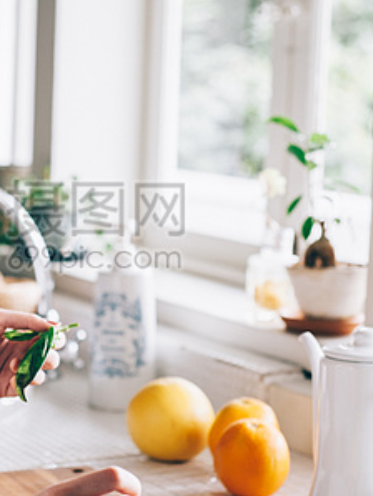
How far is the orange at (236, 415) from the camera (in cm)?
141.8
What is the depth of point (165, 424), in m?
1.477
